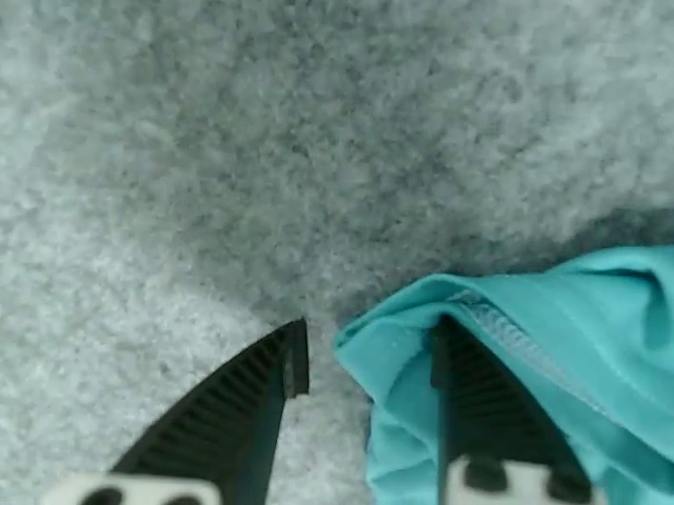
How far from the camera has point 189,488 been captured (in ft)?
0.237

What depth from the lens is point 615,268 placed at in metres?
0.111

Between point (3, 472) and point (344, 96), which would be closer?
point (344, 96)

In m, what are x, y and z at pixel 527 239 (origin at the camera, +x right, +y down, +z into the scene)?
(0.048, -0.004, 0.119)

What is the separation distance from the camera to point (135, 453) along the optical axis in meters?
0.082

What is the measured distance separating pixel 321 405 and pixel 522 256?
70 mm

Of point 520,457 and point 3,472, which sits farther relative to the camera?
point 3,472

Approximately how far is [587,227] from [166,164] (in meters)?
0.102

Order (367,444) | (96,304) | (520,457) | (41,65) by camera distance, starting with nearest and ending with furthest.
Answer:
(520,457)
(41,65)
(96,304)
(367,444)

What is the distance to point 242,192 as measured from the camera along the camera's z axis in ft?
0.371

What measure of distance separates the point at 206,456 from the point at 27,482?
10.5cm

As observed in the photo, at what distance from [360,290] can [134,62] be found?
7.4 centimetres

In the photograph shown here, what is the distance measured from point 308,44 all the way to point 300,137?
0.76 inches

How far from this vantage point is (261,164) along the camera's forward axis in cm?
11.1

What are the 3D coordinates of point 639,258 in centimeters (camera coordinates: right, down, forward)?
(6.8, 0.1, 10.7)

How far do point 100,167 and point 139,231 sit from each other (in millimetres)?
17

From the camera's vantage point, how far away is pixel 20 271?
0.120m

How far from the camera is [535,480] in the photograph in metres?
0.073

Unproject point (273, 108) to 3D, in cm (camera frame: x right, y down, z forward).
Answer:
(-1.4, -3.2, 10.6)

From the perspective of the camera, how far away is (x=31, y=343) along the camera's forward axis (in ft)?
0.420

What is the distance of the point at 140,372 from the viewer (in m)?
0.132

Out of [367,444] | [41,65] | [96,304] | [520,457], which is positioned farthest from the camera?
[367,444]
